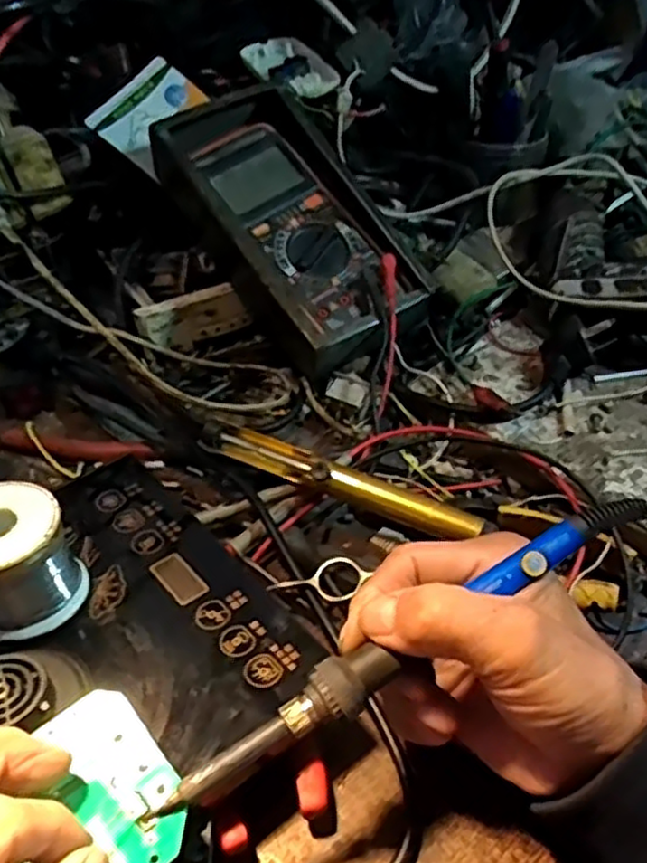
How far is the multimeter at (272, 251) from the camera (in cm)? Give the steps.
Edges: (194, 108), (375, 347)
Physical size: about 20.9 cm
Apparent size = sqrt((375 - 194)^2 + (347 - 108)^2) = 300 px
Focal length: about 720 px
Depth = focal length * physical size / apparent size = 720 * 20.9 / 300 = 50.2 cm
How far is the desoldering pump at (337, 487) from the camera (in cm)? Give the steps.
Edges: (219, 434), (481, 535)
Physical size: about 15.9 cm
Apparent size = sqrt((481 - 219)^2 + (535 - 434)^2) = 281 px
Depth = focal length * physical size / apparent size = 720 * 15.9 / 281 = 40.7 cm
